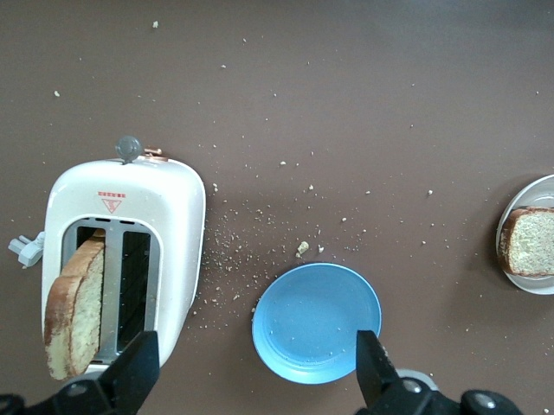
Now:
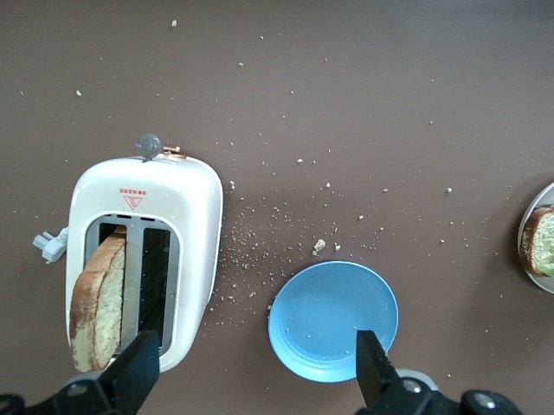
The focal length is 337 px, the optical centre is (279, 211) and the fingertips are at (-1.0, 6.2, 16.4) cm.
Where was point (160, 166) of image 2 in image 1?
[140, 169]
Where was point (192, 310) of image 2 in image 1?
[173, 314]
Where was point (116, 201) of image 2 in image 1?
[94, 204]
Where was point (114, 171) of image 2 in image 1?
[92, 174]
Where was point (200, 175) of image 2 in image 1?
[181, 177]
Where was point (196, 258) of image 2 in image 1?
[178, 261]
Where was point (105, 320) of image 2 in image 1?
[82, 325]
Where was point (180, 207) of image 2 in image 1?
[160, 210]
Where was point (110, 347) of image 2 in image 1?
[88, 353]
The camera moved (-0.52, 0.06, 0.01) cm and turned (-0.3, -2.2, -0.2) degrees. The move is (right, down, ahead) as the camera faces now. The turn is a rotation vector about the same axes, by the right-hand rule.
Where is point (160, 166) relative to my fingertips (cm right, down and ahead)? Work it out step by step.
Match in image 1: (140, 169)
Lens distortion: small
With the camera's turn undone = (140, 169) rotated by (0.3, 2.2, 0.2) degrees = (155, 167)
Disparity in x = 155 - 160 = -5 px, too small to triangulate
Depth by eye ≈ 32.0 cm
Right of the camera = (x - centre x) · depth / focal length = (160 - 279) · 32.0 / 337 = -11.3 cm
Down from the camera = (y - centre y) · depth / focal length = (166 - 211) · 32.0 / 337 = -4.3 cm
Offset = (right, down, depth) - fingertips = (-11.3, -4.3, 32.0) - (-1.0, 6.2, 16.4) = (-10.3, -10.5, 15.6) cm
Between the fingers? no
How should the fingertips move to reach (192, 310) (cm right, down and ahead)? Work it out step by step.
Match in image 1: (173, 314)
Lens distortion: small
With the camera's turn undone = (173, 314) rotated by (0.3, 2.2, 0.2) degrees = (187, 311)
Disparity in x = 187 - 192 = -5 px, too small to triangulate
Depth by eye ≈ 34.0 cm
Right of the camera ≈ -8.9 cm
Down from the camera ≈ 10.1 cm
Offset = (right, down, depth) - fingertips = (-8.9, 10.1, 34.0) - (-1.0, 6.2, 16.4) = (-7.9, 3.9, 17.6) cm
Between the fingers? no
